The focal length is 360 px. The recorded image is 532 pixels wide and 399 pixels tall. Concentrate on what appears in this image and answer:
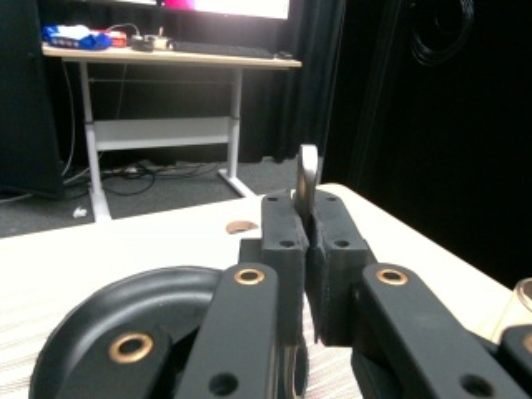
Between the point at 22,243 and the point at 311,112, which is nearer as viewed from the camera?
the point at 22,243

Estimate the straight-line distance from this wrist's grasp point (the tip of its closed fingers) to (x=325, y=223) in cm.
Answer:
2.4

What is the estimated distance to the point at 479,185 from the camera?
3.873 feet

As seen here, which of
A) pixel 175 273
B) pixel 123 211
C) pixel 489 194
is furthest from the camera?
pixel 123 211

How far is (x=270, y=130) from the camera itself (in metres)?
2.388

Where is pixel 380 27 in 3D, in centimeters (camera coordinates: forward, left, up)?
(132.2, -41.7, 63.2)

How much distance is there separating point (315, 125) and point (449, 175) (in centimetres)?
137.1

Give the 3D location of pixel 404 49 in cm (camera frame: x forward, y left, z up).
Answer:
(135.2, -52.0, 56.5)

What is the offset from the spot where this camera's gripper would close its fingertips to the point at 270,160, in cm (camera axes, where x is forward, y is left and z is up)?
(238.1, -1.8, 27.7)

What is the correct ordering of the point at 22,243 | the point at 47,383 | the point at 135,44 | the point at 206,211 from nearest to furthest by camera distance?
1. the point at 47,383
2. the point at 22,243
3. the point at 206,211
4. the point at 135,44

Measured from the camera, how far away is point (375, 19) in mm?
1301

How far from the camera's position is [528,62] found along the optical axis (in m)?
1.028

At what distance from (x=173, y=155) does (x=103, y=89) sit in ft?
1.916

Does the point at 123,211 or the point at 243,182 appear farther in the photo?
the point at 243,182

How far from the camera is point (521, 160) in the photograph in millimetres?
1055

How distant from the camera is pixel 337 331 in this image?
0.082 meters

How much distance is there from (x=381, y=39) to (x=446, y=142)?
446mm

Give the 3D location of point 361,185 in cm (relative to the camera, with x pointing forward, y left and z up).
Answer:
(156.1, -41.2, 6.1)

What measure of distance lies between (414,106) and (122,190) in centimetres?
144.5

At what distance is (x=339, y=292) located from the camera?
8.1 cm

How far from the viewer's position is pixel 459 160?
1.242 metres

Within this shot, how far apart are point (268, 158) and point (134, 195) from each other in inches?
39.05

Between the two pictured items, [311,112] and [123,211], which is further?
[311,112]

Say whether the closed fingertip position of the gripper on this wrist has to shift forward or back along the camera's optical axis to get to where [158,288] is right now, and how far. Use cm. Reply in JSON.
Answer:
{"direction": "forward", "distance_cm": 25.0}

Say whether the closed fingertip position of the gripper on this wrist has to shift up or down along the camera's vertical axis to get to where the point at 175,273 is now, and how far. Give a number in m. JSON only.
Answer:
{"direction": "down", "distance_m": 0.069}

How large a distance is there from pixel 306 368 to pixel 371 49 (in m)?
1.321

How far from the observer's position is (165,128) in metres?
1.825
